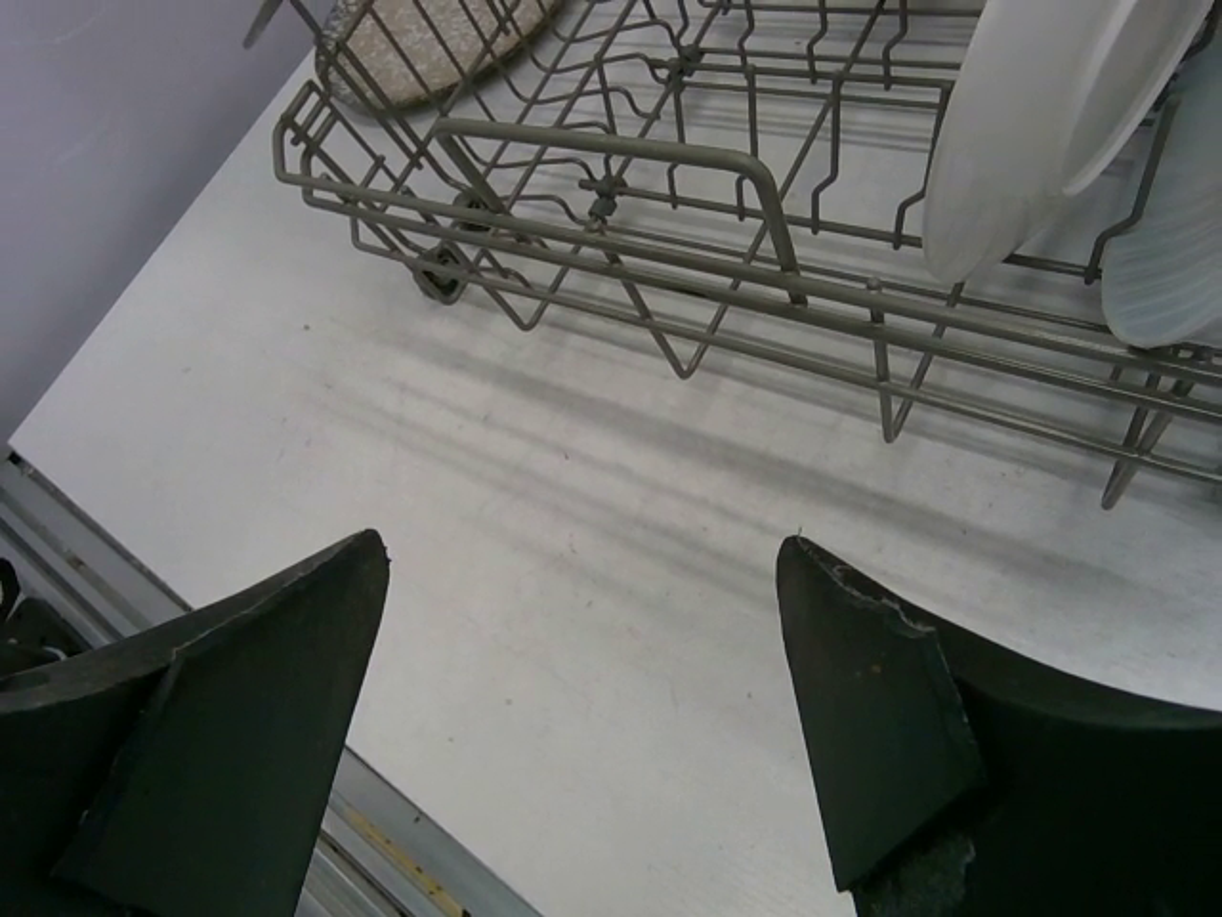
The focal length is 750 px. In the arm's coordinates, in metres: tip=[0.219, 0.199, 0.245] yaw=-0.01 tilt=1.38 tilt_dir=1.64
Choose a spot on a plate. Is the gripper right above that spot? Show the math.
Plate: pixel (1062, 77)
Spot straight below the gripper: (781, 726)
Error right in the image: about 0.131 m
Error up in the image: about 0.159 m
Image right, in the arm's axes = (cos(yaw), sin(yaw)) = (cos(-0.01), sin(-0.01)) = (1.000, -0.010)
Image up, in the arm's axes = (-sin(yaw), cos(yaw)) = (0.010, 1.000)
Move = error right * image right + error up * image up = 0.131 * (1.000, -0.010) + 0.159 * (0.010, 1.000) = (0.133, 0.158) m
Target = tip + move = (0.219, 0.199) + (0.133, 0.158) = (0.352, 0.357) m
Distance to move = sqrt(0.133^2 + 0.158^2) = 0.207 m
Lined up (within 0.02 m)? 0.207 >= 0.02, so no
